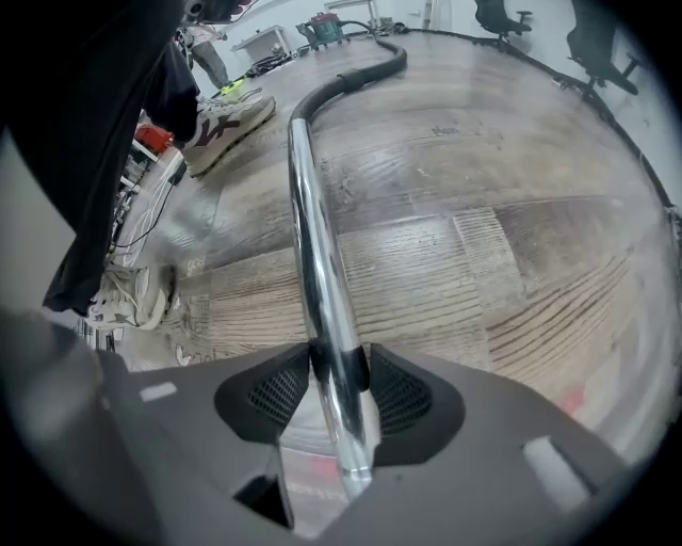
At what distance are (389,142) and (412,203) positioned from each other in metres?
0.100

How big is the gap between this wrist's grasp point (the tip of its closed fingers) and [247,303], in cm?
10.5

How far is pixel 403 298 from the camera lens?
12.1 cm

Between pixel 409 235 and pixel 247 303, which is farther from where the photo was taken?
pixel 247 303

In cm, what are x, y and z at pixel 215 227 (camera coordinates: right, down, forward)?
(-18.9, -6.0, 20.2)

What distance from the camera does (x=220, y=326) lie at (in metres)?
0.157

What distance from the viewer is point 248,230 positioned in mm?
180

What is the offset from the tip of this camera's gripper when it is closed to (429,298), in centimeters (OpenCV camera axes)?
(7.6, -3.0, 0.9)

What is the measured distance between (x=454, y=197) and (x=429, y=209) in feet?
0.101

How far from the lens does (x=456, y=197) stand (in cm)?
12.9

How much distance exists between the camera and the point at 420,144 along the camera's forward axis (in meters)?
0.156

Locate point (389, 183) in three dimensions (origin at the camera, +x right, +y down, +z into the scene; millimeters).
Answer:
(49, -86, 150)

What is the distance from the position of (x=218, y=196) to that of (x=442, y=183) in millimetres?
332

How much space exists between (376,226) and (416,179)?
69mm

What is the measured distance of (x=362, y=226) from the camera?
0.144 meters

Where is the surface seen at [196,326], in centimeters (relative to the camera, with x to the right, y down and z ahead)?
(-19.8, 8.0, 16.9)

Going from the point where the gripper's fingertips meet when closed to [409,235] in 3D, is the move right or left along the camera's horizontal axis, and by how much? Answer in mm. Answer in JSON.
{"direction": "right", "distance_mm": 66}

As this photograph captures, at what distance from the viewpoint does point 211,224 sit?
0.208m

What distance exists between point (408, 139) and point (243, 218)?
0.236 metres

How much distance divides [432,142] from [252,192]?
0.249 m

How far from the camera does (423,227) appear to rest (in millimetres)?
131

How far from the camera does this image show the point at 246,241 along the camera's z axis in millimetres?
176

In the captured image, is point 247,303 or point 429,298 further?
point 247,303
